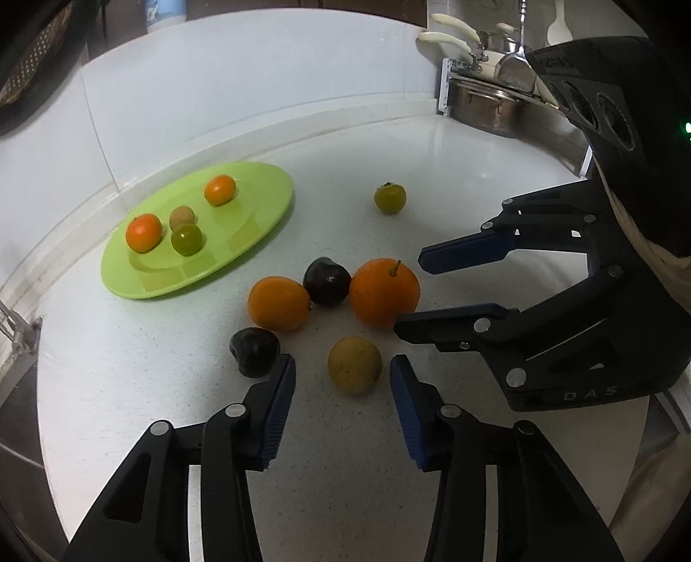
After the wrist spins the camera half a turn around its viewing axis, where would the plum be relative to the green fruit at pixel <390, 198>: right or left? Right.
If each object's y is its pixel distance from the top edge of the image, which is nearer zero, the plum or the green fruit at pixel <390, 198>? The green fruit.
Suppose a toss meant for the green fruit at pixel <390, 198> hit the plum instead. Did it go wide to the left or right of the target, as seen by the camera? Left.
